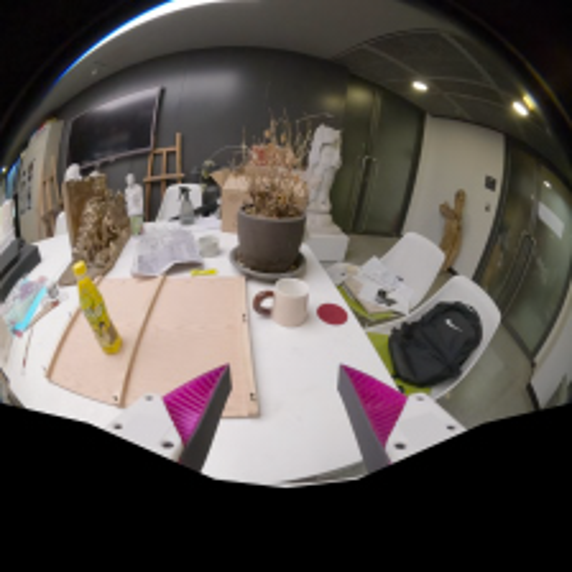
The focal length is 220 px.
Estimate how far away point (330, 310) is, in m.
0.64
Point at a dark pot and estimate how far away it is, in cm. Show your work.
Pixel: (264, 246)
Endpoints: (239, 240), (300, 245)
Span in the image = √((300 - 239)² + (245 - 240)²) = 61 px
Physical span ≈ 19.5 cm
Distance = focal length × physical span / span in the image = 220 × 19.5 / 61 = 70.3 cm
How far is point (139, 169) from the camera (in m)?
1.96
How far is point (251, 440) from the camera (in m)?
0.31
